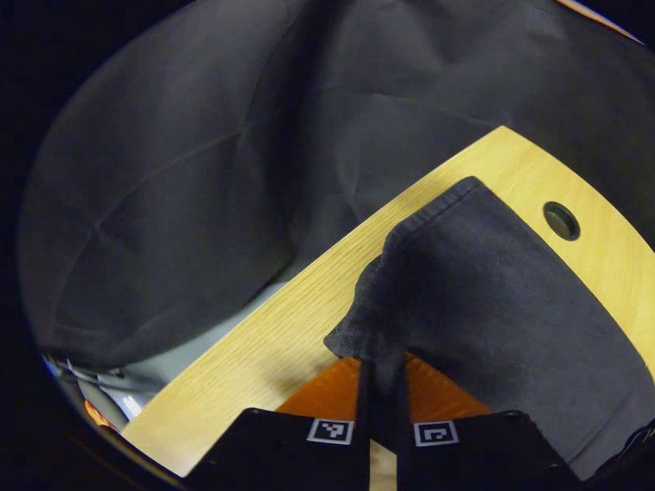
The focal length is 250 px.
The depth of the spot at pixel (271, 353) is 14 centimetres.
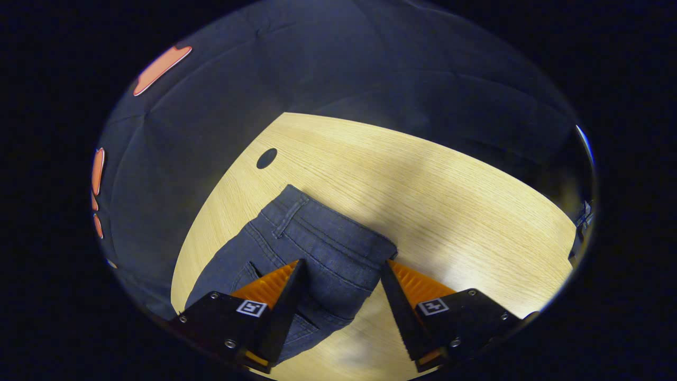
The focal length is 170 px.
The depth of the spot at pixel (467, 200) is 14 centimetres.
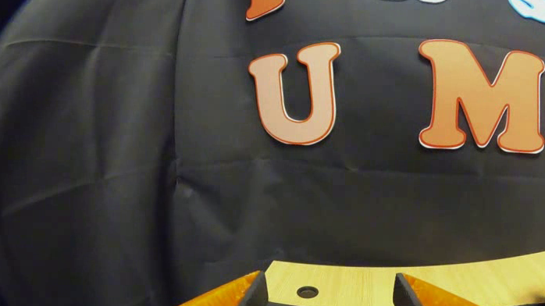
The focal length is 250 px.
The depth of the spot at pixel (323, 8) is 63 centimetres.
